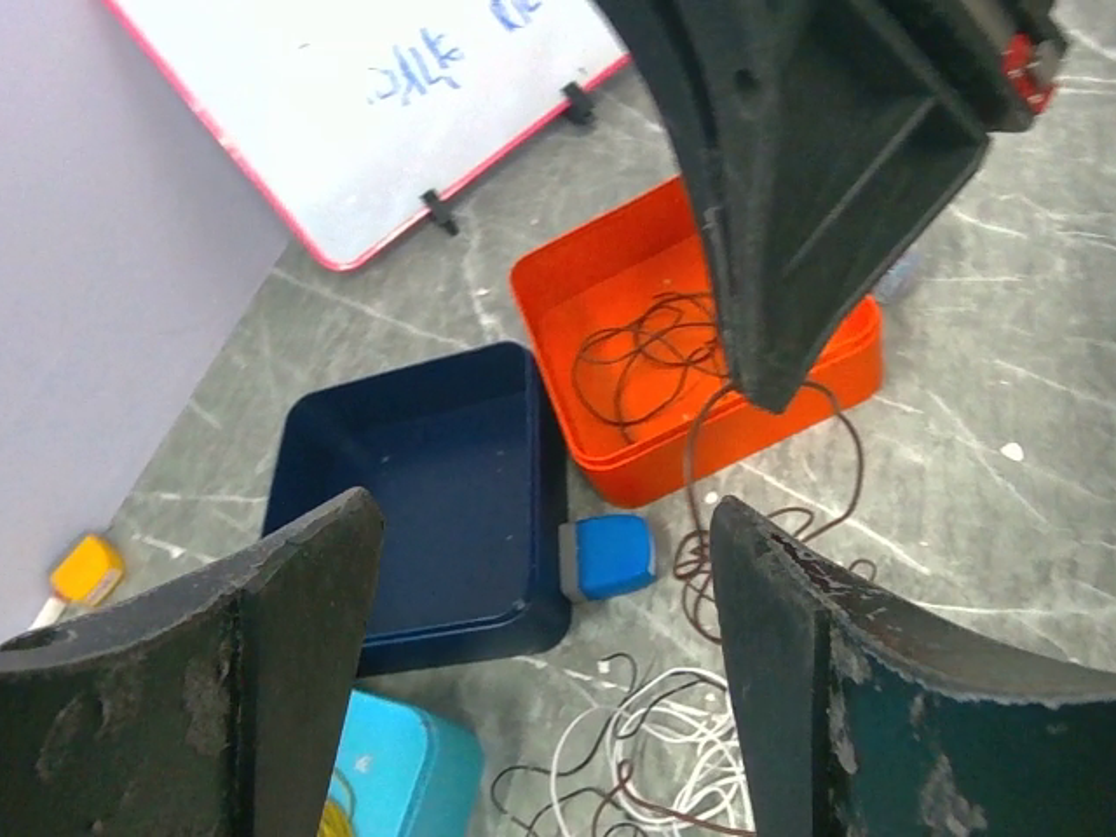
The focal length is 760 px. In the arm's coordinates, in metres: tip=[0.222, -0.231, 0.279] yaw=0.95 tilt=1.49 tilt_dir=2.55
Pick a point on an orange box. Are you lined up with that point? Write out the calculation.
Orange box: at (604, 462)
Where the gripper would land if it went straight down: (760, 759)
Error right in the image ≈ -0.058 m
Error up in the image ≈ 0.144 m
Image right, in the arm's axes = (cos(yaw), sin(yaw)) = (cos(0.95), sin(0.95)) = (0.582, 0.813)
Image up, in the arm's axes = (-sin(yaw), cos(yaw)) = (-0.813, 0.582)
Move = error right * image right + error up * image up = -0.058 * (0.582, 0.813) + 0.144 * (-0.813, 0.582) = (-0.151, 0.037) m
Target = tip + move = (0.222, -0.231) + (-0.151, 0.037) = (0.071, -0.194) m
Distance to move = sqrt((-0.151)^2 + 0.037^2) = 0.155 m
Lined up (within 0.02 m)? 0.155 >= 0.02, so no
